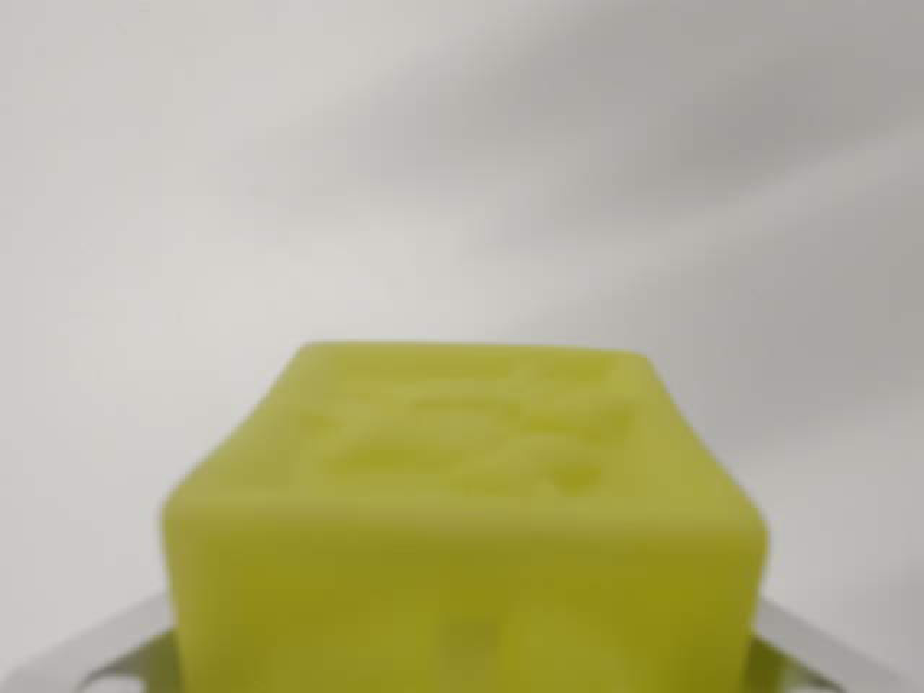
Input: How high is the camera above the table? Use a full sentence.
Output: The lens's height over the table is 34.7 centimeters.
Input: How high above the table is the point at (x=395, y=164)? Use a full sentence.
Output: Relative to the table, the height of the point at (x=395, y=164) is 0.0 centimeters.
